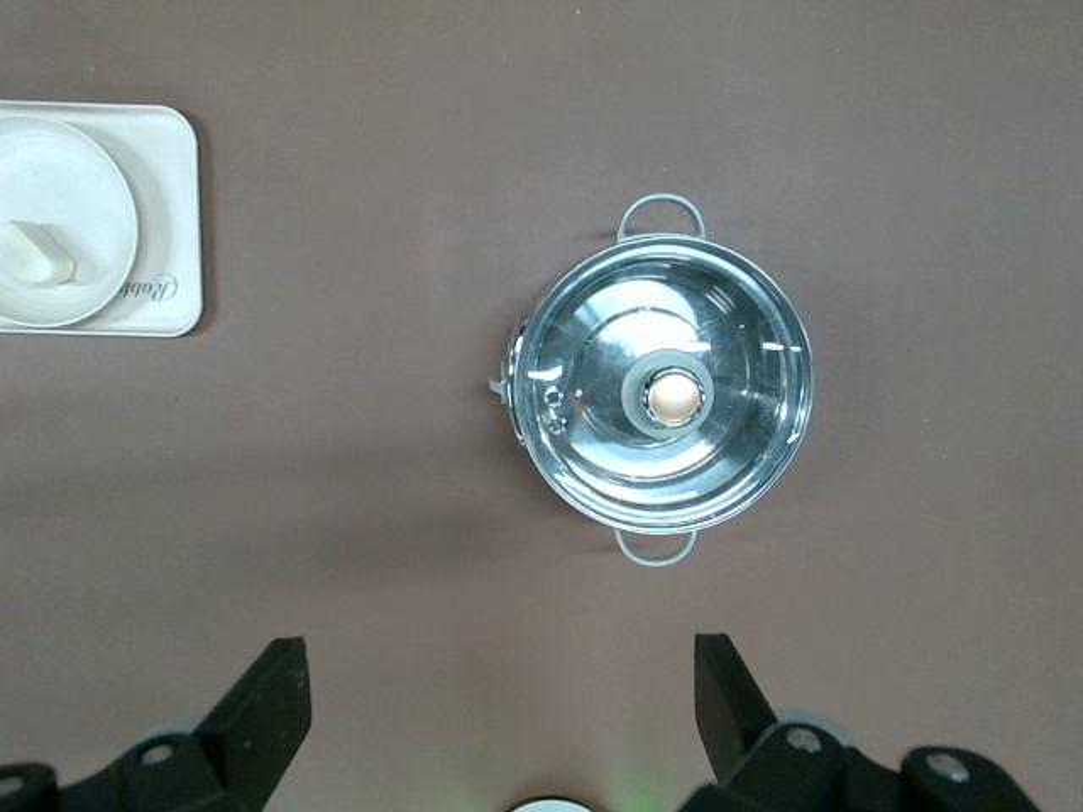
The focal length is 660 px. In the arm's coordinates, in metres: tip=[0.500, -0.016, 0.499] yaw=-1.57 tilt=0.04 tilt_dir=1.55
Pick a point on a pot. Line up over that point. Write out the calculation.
Pot: pixel (655, 381)
Spot straight below the gripper: (545, 426)
Error right in the picture ≈ 0.082 m
Error up in the picture ≈ 0.042 m
Picture right, in the arm's axes = (cos(yaw), sin(yaw)) = (cos(-1.57), sin(-1.57)) = (0.001, -1.000)
Picture up, in the arm's axes = (-sin(yaw), cos(yaw)) = (1.000, 0.001)
Move = error right × picture right + error up × picture up = 0.082 × (0.001, -1.000) + 0.042 × (1.000, 0.001) = (0.042, -0.082) m
Goal = tip + move = (0.500, -0.016) + (0.042, -0.082) = (0.542, -0.098) m
Length of the move = √(0.042² + (-0.082)²) = 0.092 m
Lined up before moving (within 0.02 m)? 0.092 ≥ 0.02, so no
